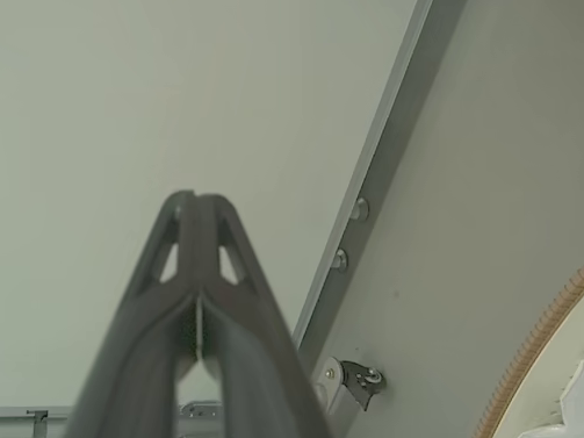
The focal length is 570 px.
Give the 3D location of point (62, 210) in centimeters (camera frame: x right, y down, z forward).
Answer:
(-28.2, -0.8, 67.3)

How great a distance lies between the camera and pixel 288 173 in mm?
749

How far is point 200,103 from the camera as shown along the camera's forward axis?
651 millimetres

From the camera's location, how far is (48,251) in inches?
27.57

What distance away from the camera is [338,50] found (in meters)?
0.68

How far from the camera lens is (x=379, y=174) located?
2.685 ft

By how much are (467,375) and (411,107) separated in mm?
329

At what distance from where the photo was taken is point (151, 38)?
0.59 meters

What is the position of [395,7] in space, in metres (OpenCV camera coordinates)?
(0.119, -0.244, 0.672)

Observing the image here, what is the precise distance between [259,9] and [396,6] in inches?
6.39

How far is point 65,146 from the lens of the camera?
624mm

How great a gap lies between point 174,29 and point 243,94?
11.6 centimetres

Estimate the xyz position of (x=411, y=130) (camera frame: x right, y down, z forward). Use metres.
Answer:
(0.158, -0.120, 0.804)

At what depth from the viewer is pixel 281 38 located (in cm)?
64.8

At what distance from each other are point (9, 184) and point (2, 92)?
117 millimetres

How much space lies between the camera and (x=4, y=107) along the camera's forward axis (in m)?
0.58

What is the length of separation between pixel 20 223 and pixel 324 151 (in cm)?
39.5
